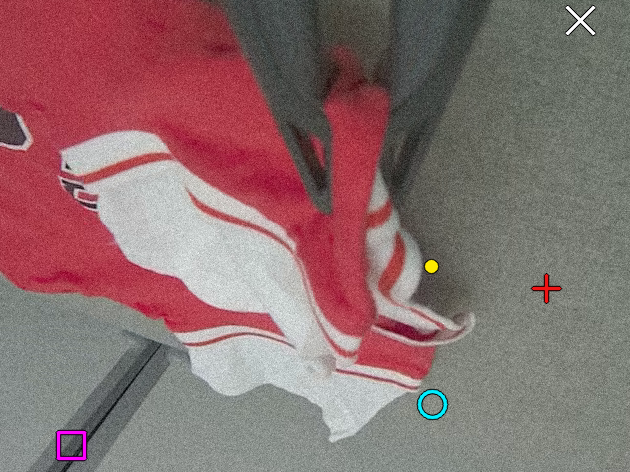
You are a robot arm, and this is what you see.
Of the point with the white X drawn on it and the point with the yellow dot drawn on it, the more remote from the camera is the point with the yellow dot drawn on it.
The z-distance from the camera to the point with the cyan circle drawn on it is 30.8 centimeters.
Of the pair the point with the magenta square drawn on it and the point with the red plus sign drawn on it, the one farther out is the point with the magenta square drawn on it.
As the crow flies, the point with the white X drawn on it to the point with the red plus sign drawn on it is 11.2 centimeters.
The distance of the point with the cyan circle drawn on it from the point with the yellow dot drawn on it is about 12.7 centimeters.
